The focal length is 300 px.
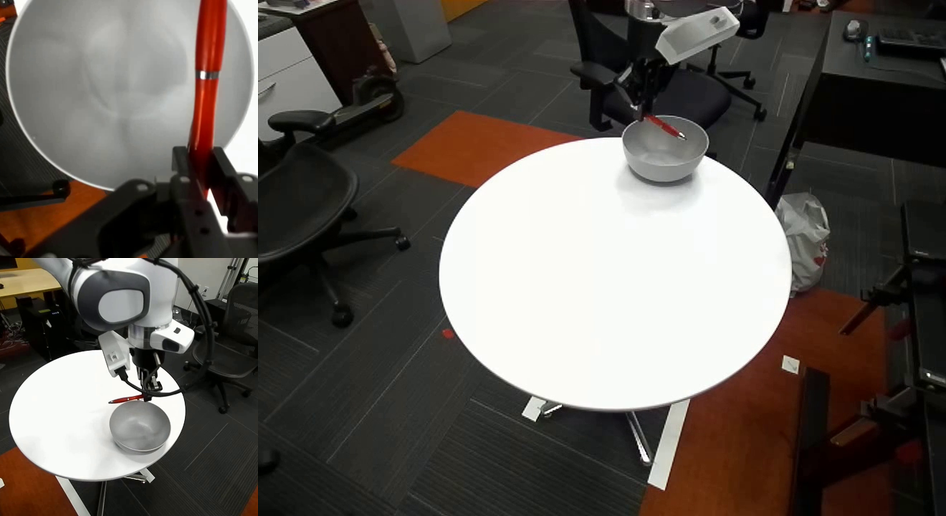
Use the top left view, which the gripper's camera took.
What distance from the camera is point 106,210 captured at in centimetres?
10.6

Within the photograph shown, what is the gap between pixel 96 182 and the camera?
243 mm

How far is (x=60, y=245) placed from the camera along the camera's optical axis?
8.9 cm

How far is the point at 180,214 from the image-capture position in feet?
0.313

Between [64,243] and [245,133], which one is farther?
[245,133]

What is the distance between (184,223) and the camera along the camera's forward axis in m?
0.091

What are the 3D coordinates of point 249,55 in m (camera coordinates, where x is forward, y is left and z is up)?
(0.197, -0.080, 0.049)

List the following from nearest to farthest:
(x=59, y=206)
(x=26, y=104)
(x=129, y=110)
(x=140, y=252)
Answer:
(x=140, y=252), (x=26, y=104), (x=129, y=110), (x=59, y=206)

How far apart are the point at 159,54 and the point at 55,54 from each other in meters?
0.086

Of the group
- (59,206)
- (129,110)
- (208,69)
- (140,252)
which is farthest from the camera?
(59,206)

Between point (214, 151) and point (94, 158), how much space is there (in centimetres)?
12.8

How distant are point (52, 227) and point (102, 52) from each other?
1.218m

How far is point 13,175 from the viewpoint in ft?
4.010

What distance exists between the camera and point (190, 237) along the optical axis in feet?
0.276

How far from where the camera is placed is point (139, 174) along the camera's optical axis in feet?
0.837

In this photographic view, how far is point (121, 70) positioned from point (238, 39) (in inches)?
4.08

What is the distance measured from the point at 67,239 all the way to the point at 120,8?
0.636ft

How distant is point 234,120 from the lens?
8.68 inches

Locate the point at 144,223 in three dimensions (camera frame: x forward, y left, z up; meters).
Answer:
(0.119, -0.006, -0.038)

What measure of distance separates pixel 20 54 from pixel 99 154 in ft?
0.339

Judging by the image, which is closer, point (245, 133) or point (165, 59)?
point (165, 59)

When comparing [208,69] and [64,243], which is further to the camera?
[208,69]

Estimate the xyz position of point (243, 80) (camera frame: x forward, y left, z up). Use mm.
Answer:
(212, -82, 34)
